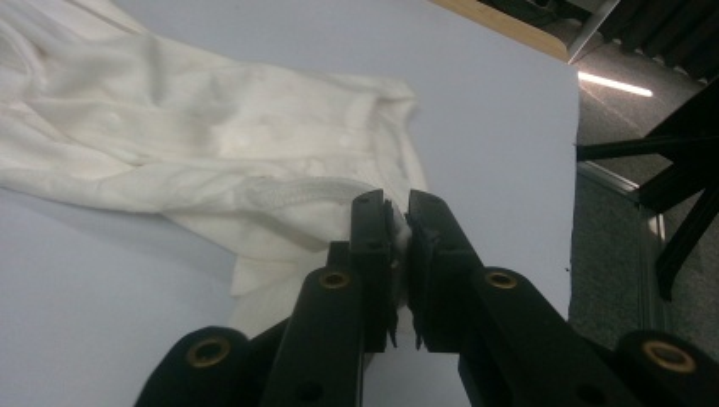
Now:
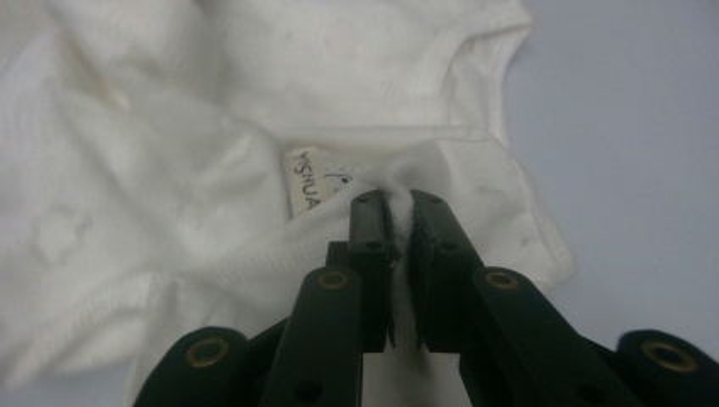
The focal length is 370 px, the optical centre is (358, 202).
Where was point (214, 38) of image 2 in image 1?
[22, 30]
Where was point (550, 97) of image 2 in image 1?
[274, 52]
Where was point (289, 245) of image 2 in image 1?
[86, 134]
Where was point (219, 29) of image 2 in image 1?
[26, 25]
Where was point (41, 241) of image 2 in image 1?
out of view
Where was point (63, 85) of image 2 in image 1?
out of view
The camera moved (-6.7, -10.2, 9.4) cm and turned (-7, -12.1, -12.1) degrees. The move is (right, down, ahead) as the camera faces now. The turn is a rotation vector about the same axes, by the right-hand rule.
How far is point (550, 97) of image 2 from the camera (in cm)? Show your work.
In image 1: (274, 52)
Lens distortion: small
Without the rotation = (274, 52) rotated by (7, 12.1, 12.1) degrees = (390, -7)
Disparity in x = 390 − 550 = -160 px
Pixels from centre = 390 − 358 = 32 px
Depth = (focal length × move right − pixels from centre × move ahead) / disparity = (370 × (-6.7) − 32 × 9.4) / (-160) = (-2479 − 300.8) / (-160) = -2779.8 / (-160) = 17.4 cm
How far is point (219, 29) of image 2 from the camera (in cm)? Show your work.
In image 1: (26, 25)
Lens distortion: small
Without the rotation = (26, 25) rotated by (7, 12.1, 12.1) degrees = (171, -59)
Disparity in y = -59 − 29 = -88 px
Pixels from centre = -59 − 202 = -261 px
Depth = (focal length × move down − pixels from centre × move ahead) / disparity = (370 × (-10.2) − (-261) × 9.4) / (-88) = (-3774 − (-2453.4)) / (-88) = -1320.6 / (-88) = 15.0 cm
